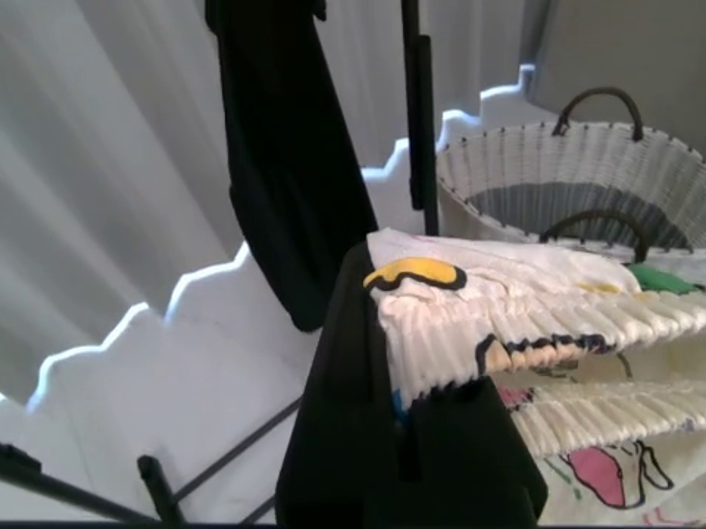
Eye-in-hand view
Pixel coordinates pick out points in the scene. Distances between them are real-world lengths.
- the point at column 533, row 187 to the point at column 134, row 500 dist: 106.8 cm
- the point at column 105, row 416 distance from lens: 112.3 cm
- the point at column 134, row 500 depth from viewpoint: 99.5 cm
